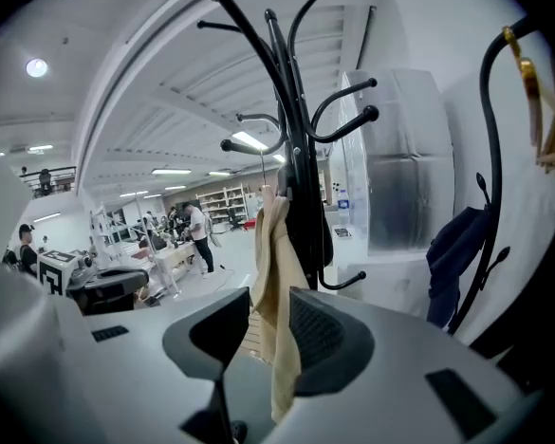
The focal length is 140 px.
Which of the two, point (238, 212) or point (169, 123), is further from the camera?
point (238, 212)

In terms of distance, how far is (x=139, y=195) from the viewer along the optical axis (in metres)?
3.792

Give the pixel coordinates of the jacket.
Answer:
[272, 286]

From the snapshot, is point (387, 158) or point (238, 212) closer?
point (387, 158)

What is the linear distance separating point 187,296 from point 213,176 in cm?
365.9

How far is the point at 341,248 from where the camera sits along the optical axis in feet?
1.917

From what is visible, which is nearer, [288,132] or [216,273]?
[288,132]

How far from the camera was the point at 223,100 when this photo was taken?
150.8 centimetres

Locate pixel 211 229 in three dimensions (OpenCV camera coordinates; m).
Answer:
(-1.437, 0.161, 2.924)

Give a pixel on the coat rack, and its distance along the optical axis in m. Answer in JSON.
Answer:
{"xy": [291, 116], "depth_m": 0.204}

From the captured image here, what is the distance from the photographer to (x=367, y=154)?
1.291ft

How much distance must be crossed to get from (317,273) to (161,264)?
2.866 m

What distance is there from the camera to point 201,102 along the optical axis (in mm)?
1420

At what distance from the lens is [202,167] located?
3.835 meters

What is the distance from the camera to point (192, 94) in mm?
1199

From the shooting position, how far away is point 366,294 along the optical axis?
0.462m

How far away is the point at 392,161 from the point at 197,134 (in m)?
3.109

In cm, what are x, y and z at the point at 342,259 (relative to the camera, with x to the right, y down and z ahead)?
(24.1, 14.1, 50.6)

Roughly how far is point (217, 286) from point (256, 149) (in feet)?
8.968
